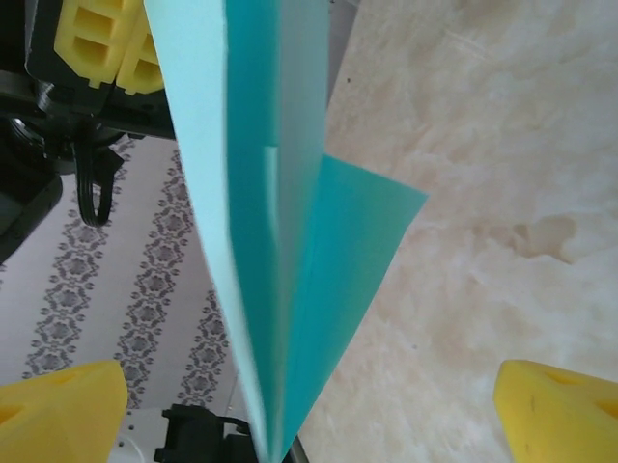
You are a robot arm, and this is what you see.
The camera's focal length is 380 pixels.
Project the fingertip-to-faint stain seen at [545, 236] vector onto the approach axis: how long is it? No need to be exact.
~13 centimetres.
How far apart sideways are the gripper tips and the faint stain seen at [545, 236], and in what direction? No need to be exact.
14 centimetres to the right.
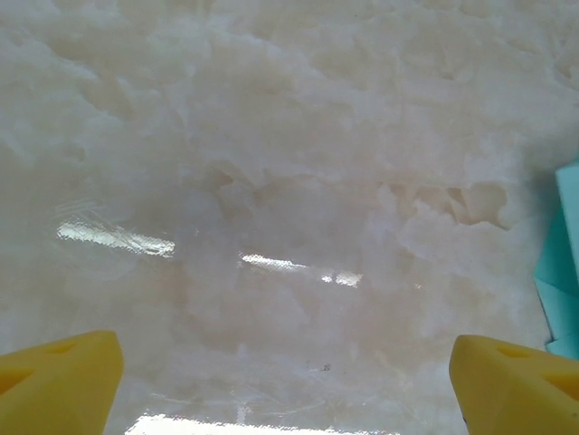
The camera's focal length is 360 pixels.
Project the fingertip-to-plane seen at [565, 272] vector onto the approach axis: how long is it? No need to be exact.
~11 centimetres.
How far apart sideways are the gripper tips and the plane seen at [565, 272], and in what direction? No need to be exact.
17 centimetres to the right.
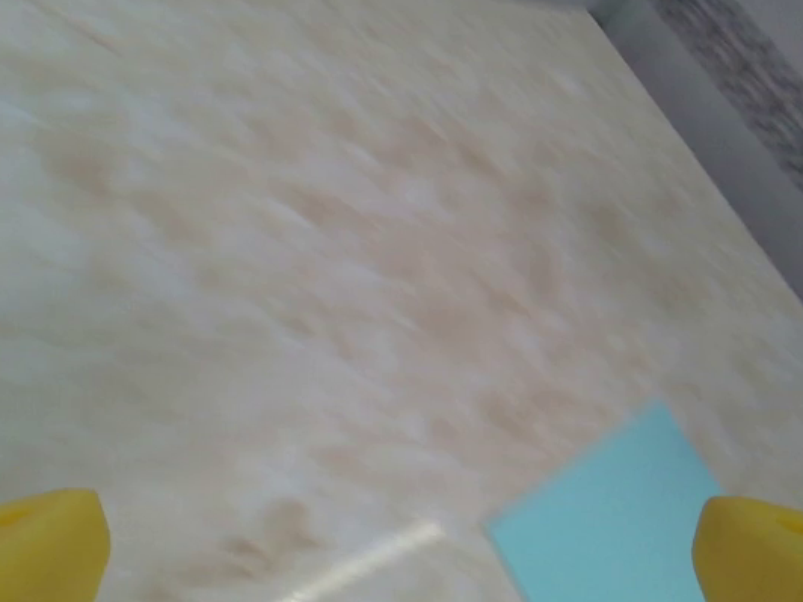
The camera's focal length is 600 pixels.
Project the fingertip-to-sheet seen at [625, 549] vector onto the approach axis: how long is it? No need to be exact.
~18 centimetres.
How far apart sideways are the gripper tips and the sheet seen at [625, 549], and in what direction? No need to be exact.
13 centimetres to the right.
